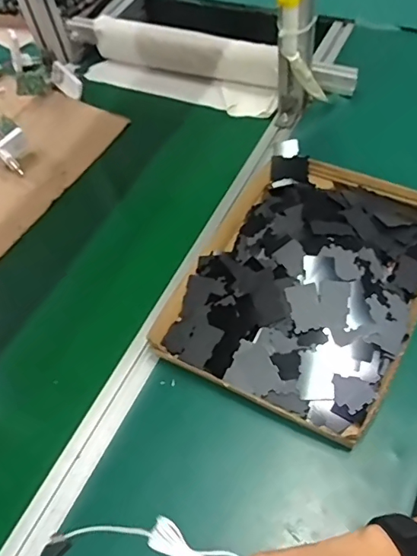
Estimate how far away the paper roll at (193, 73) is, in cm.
80.4
